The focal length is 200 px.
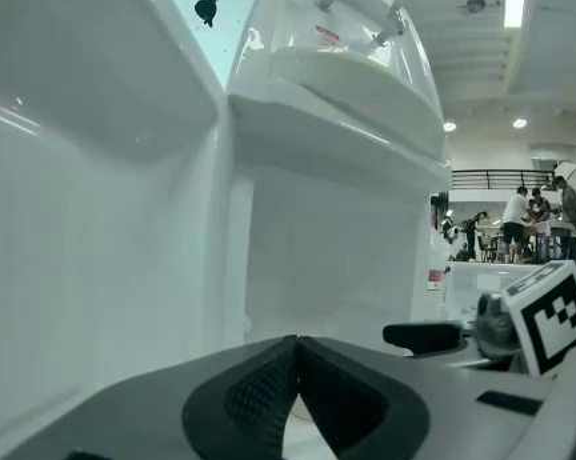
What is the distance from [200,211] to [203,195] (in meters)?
0.011

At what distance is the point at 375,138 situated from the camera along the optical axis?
17.0cm

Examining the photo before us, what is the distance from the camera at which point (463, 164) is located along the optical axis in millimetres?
6277

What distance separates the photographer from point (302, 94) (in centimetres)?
14.5

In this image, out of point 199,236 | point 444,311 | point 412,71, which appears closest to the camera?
point 199,236

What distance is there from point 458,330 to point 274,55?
0.315 metres

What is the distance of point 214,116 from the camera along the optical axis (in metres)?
0.122

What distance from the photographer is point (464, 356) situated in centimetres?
10.2

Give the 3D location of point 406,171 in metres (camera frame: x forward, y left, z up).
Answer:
(0.211, -0.138, 0.070)

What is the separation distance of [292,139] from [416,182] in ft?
0.568

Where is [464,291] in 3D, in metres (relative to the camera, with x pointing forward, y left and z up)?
(1.006, -1.133, -0.393)

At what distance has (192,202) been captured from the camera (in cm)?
12.5

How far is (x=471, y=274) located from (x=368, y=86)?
1483mm

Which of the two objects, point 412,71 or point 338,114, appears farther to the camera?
point 412,71

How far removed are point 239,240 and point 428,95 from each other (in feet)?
1.109

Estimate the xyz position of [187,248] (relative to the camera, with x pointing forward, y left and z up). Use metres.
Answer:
(0.124, 0.066, -0.012)

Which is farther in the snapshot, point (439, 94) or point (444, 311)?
point (439, 94)

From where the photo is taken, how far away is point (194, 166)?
12.6 cm

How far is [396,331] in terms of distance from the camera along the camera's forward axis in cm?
21.0

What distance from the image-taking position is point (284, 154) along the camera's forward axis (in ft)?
0.613

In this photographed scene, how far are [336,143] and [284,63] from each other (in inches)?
3.29

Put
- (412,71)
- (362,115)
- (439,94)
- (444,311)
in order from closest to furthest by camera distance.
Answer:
(362,115) → (412,71) → (444,311) → (439,94)

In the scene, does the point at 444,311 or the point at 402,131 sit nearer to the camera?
the point at 402,131
